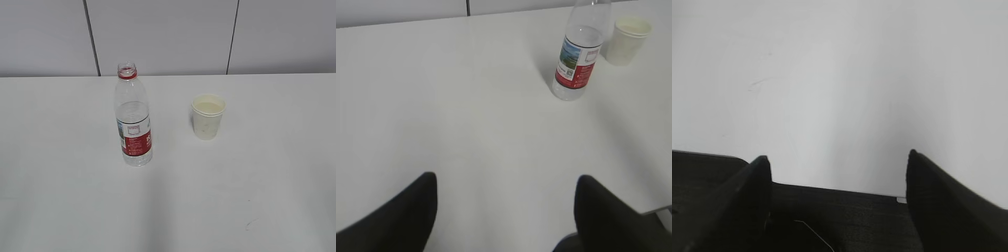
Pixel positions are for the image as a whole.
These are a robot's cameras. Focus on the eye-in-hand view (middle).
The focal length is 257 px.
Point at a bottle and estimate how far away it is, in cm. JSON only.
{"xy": [578, 58], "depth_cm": 40.7}
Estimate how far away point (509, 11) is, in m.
0.73
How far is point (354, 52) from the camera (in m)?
0.57
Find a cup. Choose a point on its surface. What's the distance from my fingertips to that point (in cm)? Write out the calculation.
Where the fingertips would meet: pixel (509, 193), depth ~ 12.0 cm
Cup: pixel (628, 40), depth ~ 50.6 cm
Forward = object depth - fingertip depth = 50.6 - 12.0 = 38.6 cm
Right of the fingertips ~ 24.0 cm
Down from the fingertips ~ -18.6 cm
Straight-line distance = sqrt(forward**2 + right**2 + down**2) = sqrt(38.6**2 + 24.0**2 + (-18.6)**2) = 49.1 cm
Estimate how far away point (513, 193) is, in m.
0.36
